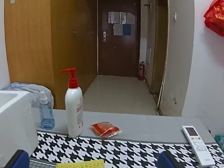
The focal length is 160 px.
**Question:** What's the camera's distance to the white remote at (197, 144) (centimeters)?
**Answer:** Somewhere near 36.7 cm.

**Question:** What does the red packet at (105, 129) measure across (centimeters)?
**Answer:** 7.2 cm

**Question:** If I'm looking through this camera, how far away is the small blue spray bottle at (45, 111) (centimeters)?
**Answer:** It's about 47.9 cm away.

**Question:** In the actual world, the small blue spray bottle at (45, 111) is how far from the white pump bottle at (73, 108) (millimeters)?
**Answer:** That's roughly 114 mm.

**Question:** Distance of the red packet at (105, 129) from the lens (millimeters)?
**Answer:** Maybe 455 mm.

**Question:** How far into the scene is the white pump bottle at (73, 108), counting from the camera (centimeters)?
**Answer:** Around 42.0 cm.

